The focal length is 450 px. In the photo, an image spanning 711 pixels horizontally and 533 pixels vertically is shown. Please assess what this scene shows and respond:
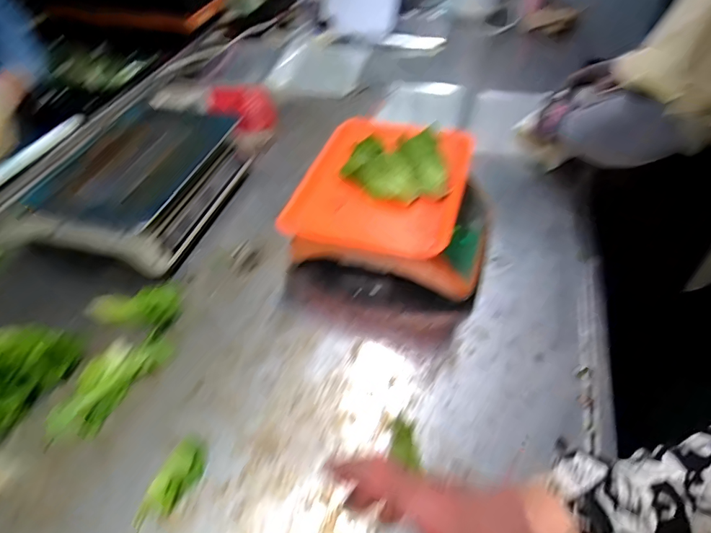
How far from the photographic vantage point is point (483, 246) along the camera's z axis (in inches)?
29.18

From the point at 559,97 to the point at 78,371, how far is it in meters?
0.972

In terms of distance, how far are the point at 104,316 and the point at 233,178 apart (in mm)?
351

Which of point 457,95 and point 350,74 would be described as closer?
point 457,95

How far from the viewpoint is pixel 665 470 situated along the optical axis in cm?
31.2

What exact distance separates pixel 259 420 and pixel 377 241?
10.97 inches

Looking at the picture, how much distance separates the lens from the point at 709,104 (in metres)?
0.471

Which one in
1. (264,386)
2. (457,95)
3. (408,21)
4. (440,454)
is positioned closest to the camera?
(440,454)

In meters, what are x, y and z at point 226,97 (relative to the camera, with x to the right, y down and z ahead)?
(-0.313, -0.412, 1.108)

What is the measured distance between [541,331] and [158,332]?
21.45 inches

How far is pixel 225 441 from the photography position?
54.1cm

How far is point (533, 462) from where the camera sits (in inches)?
20.02

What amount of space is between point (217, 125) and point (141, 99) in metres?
0.464

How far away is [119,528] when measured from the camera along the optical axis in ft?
1.620

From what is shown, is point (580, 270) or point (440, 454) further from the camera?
point (580, 270)

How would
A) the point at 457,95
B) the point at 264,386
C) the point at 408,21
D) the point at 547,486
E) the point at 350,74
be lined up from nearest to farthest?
1. the point at 547,486
2. the point at 264,386
3. the point at 457,95
4. the point at 350,74
5. the point at 408,21

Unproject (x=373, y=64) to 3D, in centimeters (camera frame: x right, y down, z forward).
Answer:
(5.7, -60.5, 134.6)

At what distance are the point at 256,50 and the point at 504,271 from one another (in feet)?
3.828

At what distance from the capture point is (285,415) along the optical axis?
558 mm

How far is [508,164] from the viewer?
0.953 metres

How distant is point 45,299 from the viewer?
3.344 feet

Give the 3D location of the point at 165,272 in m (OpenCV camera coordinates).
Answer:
(-0.299, 0.010, 0.715)
